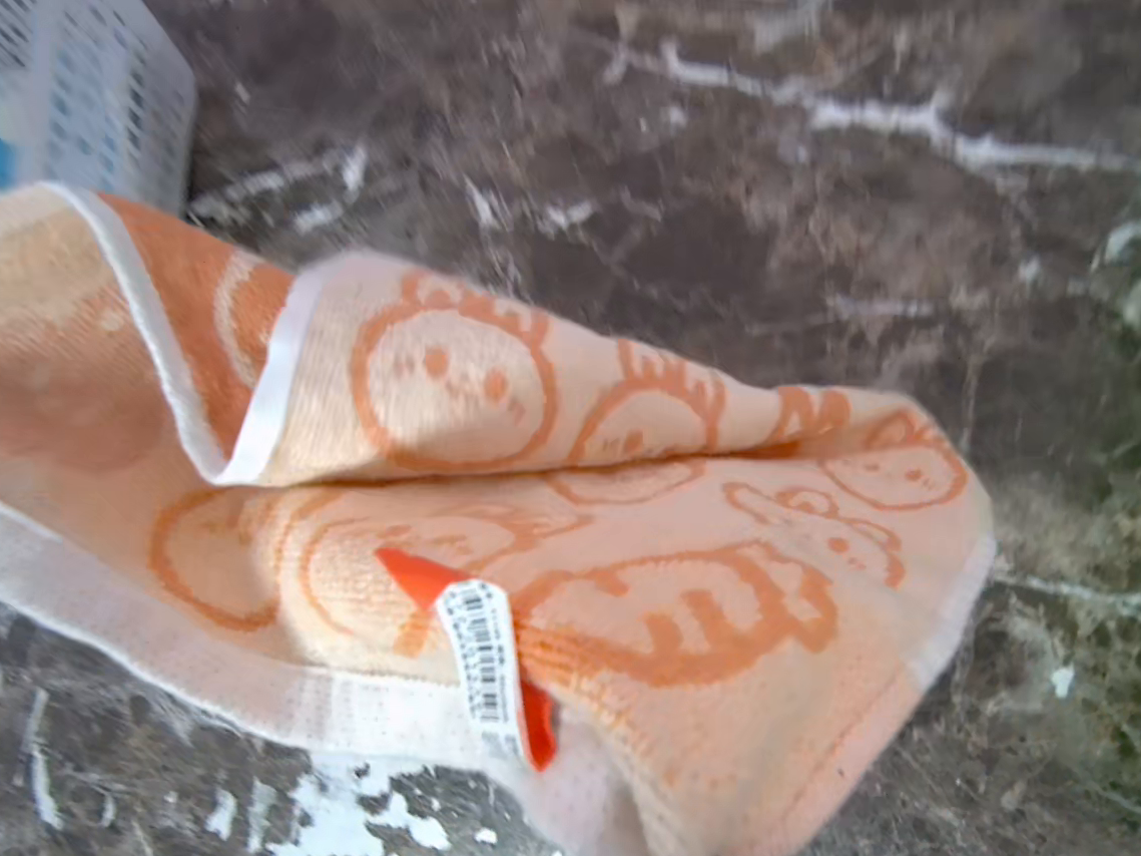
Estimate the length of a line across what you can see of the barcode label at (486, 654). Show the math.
Physical size ~ 2.6 cm
Edges: (464, 581), (520, 760)
Apparent size = sqrt((520 - 464)**2 + (760 - 581)**2) = 188 px
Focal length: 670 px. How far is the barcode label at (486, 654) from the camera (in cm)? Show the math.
Distance from the camera = focal length * physical size / apparent size = 670 * 2.6 / 188 = 9.3 cm
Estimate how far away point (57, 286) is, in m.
0.130
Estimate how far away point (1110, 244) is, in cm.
28.1
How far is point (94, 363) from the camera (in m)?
0.135
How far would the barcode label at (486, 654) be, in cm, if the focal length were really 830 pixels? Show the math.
Distance from the camera = focal length * physical size / apparent size = 830 * 2.6 / 188 = 11.5 cm
